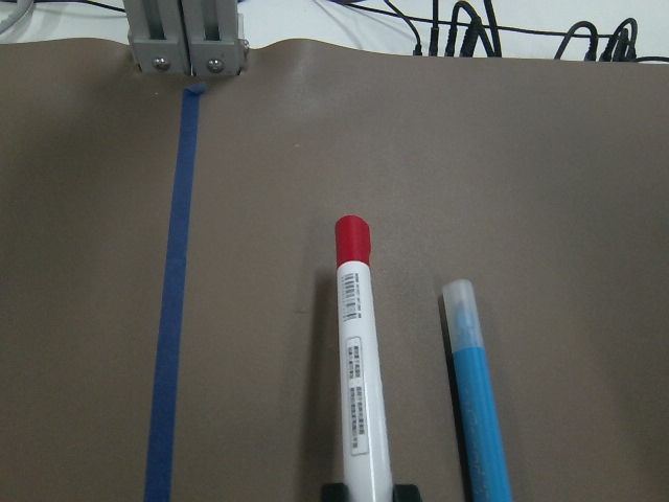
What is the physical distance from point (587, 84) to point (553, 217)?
0.447 feet

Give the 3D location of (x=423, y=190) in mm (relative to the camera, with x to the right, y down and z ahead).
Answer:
(53, -37, 289)

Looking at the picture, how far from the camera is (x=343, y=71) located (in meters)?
0.33

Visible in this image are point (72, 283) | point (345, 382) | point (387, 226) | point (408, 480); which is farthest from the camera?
point (387, 226)

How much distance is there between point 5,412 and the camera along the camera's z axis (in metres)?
0.20

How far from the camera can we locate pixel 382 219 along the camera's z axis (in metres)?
0.28

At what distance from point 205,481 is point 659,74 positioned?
41.9 cm

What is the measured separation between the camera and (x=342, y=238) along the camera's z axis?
0.22 meters

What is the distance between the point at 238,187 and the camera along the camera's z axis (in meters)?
0.28

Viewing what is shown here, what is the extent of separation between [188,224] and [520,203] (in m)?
0.19

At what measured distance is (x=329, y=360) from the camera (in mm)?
229

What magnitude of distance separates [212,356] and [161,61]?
191 mm

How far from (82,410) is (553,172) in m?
0.29

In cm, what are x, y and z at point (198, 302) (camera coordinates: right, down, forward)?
(-6.7, 2.4, 23.7)

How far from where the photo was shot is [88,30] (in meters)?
0.49

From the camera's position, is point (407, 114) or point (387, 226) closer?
point (387, 226)

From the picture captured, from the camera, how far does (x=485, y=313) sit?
0.25 meters

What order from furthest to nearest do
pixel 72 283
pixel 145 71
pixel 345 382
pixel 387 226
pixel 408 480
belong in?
pixel 145 71
pixel 387 226
pixel 72 283
pixel 408 480
pixel 345 382

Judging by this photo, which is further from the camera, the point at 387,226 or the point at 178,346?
the point at 387,226

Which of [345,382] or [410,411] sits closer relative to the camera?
[345,382]

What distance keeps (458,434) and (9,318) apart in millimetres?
212

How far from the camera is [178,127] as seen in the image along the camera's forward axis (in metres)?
0.29

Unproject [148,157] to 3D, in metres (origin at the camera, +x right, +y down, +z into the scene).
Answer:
(-0.107, -0.055, 0.280)
